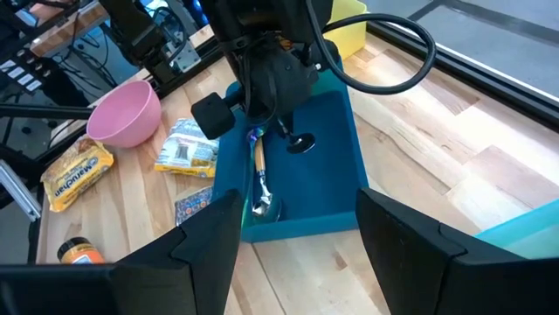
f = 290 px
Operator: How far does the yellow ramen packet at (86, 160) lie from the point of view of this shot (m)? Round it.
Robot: Around 0.55 m
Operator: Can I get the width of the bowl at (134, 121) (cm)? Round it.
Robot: Around 13 cm
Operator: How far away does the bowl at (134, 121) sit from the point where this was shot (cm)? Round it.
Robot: Around 51 cm
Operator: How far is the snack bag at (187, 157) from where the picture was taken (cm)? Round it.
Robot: Around 44 cm
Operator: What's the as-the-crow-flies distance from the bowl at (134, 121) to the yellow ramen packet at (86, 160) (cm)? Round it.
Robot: Around 14 cm
